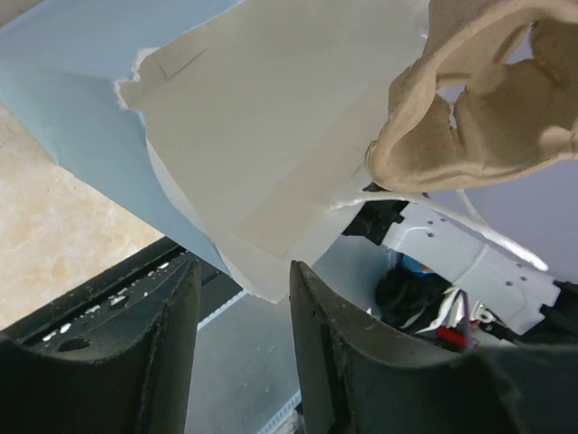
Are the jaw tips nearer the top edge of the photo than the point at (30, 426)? Yes.
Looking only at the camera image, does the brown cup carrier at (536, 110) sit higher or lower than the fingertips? The brown cup carrier at (536, 110) is higher in the camera image.
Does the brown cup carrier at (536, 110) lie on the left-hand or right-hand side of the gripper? Right.
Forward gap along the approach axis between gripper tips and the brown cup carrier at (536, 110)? 62 millimeters ahead.
